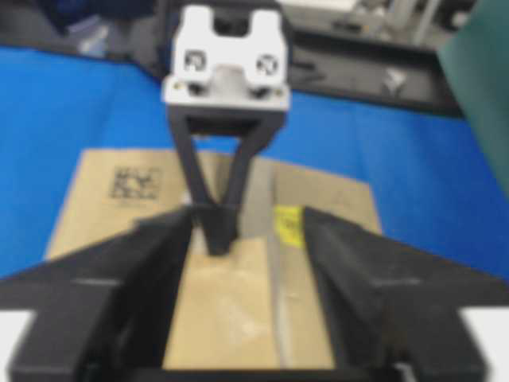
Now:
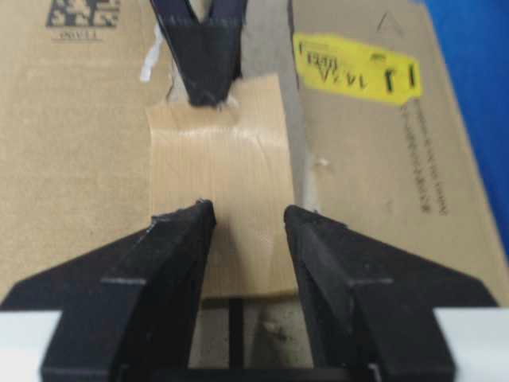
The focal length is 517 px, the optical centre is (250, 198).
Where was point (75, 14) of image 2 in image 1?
[129, 189]
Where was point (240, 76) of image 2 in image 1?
[238, 235]
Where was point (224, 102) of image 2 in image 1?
[228, 254]
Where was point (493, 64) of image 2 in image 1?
[433, 223]
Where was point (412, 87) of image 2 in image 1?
hidden
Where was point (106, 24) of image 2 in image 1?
[150, 197]
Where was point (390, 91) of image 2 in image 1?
hidden
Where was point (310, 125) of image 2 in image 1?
[284, 269]
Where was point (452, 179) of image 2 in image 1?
hidden
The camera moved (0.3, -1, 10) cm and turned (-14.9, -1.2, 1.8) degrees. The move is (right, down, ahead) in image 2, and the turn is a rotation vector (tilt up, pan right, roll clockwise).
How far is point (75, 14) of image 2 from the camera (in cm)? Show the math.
In image 1: (129, 189)
Lens distortion: small
Corrected for the turn = (129, 189) rotated by (14.9, 1.2, -1.8) degrees = (134, 55)
Shift in x = 134 - 75 = 59 px
Pixels from centre = 134 - 250 = -116 px
Depth = (focal length * move right - pixels from centre * move ahead) / shift = (517 * 0.3 - (-116) * 10) / 59 = (155.1 - (-1160)) / 59 = 1315.1 / 59 = 22.3 cm
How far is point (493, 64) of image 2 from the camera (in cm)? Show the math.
In image 1: (433, 223)
Lens distortion: small
Corrected for the turn = (433, 223) rotated by (14.9, 1.2, -1.8) degrees = (448, 80)
Shift in x = 448 - 493 = -45 px
Pixels from centre = 448 - 250 = 198 px
Depth = (focal length * move right - pixels from centre * move ahead) / shift = (517 * 0.3 - 198 * 10) / (-45) = (155.1 - 1980) / (-45) = -1824.9 / (-45) = 40.6 cm
